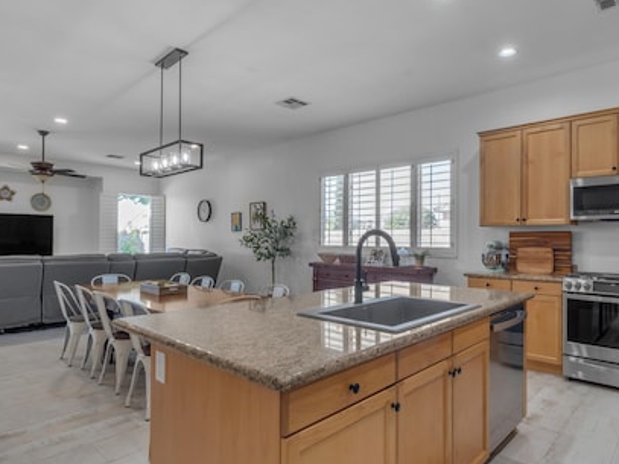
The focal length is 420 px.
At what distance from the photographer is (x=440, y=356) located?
1.76 m

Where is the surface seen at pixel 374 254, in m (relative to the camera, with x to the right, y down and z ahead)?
(0.89, 0.31, 5.57)

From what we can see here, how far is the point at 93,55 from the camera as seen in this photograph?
4065 millimetres

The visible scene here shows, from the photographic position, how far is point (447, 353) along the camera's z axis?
1811 millimetres

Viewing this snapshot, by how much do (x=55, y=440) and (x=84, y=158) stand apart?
25.6 feet

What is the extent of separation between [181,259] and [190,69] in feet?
11.4

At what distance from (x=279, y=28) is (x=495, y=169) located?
2516 millimetres

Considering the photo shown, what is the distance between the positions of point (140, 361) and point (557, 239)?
392 cm

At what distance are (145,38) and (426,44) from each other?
2.38 metres

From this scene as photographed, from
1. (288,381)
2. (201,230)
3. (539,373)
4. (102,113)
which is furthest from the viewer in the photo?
(201,230)

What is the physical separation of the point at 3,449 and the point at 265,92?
3929mm

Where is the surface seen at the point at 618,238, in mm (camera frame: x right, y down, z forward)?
(2889, 59, 3750)

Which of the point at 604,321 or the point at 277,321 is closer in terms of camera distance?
the point at 277,321

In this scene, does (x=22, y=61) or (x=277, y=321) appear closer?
(x=277, y=321)

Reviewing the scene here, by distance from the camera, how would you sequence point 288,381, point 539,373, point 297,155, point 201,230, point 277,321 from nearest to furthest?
point 288,381
point 277,321
point 539,373
point 297,155
point 201,230

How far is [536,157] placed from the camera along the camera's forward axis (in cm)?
399

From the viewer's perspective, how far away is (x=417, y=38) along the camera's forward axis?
11.6ft

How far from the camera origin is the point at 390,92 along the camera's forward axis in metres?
4.77

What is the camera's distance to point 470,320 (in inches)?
74.8

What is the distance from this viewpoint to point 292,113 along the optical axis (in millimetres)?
5684

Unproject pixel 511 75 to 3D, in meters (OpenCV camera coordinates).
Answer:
(2.06, -1.58, 4.19)

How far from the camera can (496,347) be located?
89.5 inches
